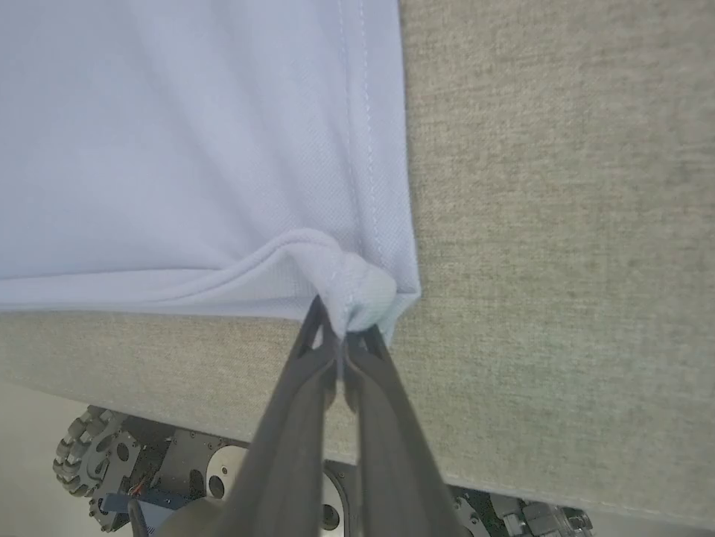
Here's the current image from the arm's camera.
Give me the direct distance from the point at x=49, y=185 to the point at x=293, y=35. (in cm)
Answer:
approx 13.7 centimetres
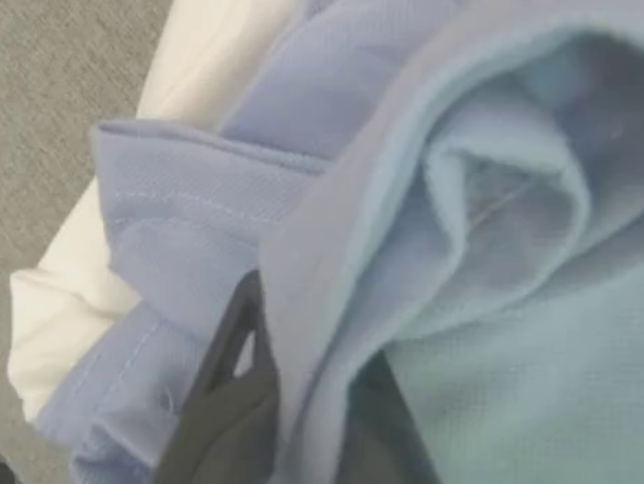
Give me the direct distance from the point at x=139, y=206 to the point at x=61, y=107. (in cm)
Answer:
approx 4.6 centimetres
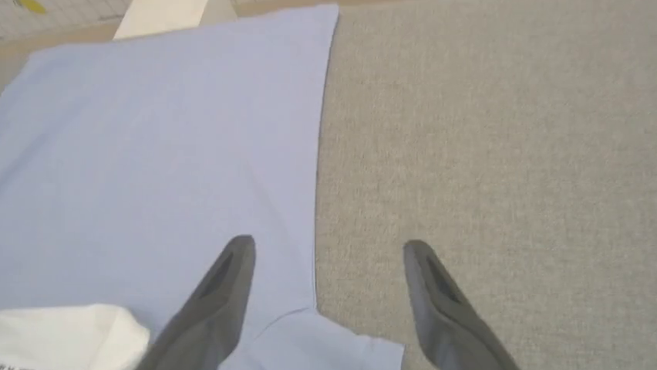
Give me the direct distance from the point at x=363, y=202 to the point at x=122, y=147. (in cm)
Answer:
approx 23.2 centimetres
